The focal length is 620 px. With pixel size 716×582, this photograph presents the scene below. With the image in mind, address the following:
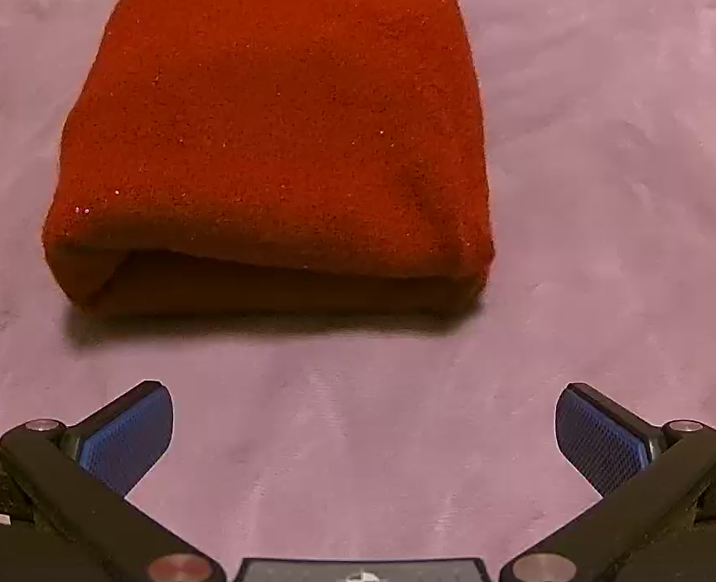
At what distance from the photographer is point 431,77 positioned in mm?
315

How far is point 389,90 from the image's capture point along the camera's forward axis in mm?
302

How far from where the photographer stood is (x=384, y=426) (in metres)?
0.272

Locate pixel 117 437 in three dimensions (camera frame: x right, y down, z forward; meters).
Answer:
(-0.043, 0.027, 0.104)

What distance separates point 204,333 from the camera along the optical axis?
0.299 m

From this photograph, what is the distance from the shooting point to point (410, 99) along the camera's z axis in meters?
0.302

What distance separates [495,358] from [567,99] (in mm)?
210

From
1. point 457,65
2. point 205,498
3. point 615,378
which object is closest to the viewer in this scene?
point 205,498

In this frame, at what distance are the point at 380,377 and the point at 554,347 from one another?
0.284 ft

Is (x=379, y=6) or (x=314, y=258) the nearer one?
(x=314, y=258)

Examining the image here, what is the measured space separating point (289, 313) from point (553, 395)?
0.437 feet

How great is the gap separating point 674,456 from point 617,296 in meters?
0.246

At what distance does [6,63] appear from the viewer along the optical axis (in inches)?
17.54

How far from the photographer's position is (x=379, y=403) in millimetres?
278

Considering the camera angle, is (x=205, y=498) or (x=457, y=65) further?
(x=457, y=65)

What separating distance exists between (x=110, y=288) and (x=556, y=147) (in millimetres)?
275

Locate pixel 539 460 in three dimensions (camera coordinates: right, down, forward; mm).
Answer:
(80, 76, 260)

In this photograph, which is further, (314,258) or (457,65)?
(457,65)

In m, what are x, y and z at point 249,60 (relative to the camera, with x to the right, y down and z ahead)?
(-0.056, -0.116, 0.296)

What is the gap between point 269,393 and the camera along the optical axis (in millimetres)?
282

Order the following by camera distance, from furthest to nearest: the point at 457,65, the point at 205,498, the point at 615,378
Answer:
the point at 457,65
the point at 615,378
the point at 205,498

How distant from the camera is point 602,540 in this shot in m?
0.063

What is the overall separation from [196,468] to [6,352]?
12.9 centimetres
